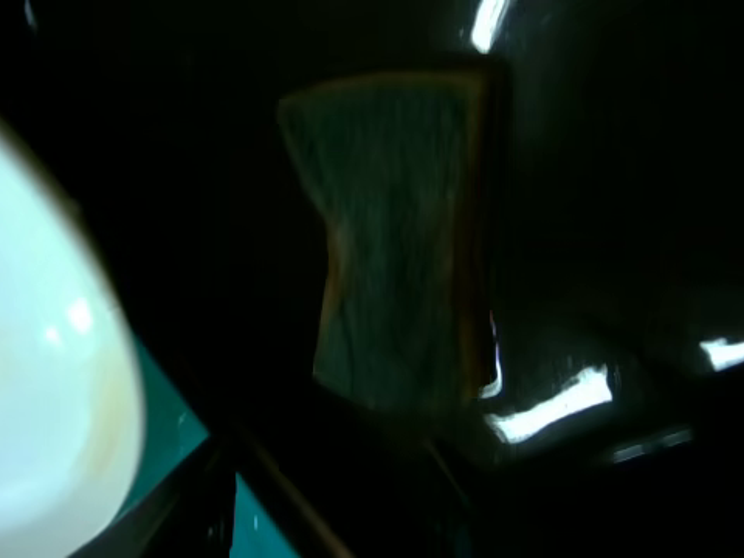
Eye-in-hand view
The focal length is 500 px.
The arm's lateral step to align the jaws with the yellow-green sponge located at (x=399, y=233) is 22 mm to the right.
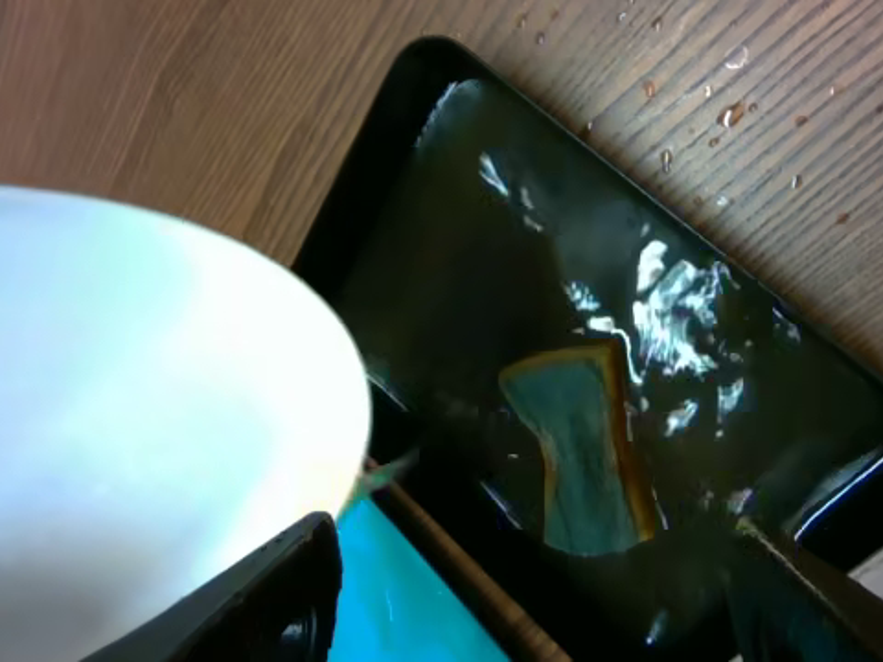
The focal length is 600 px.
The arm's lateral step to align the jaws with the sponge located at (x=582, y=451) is 24 mm to the right.
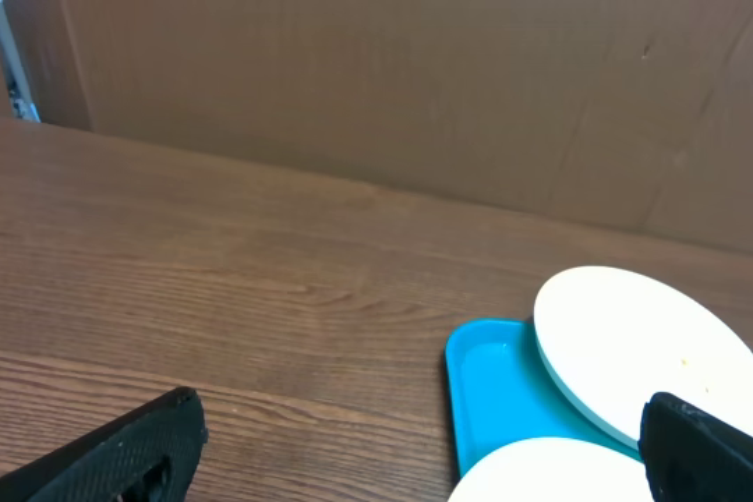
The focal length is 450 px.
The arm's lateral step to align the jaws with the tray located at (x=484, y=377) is 46 mm to the right.
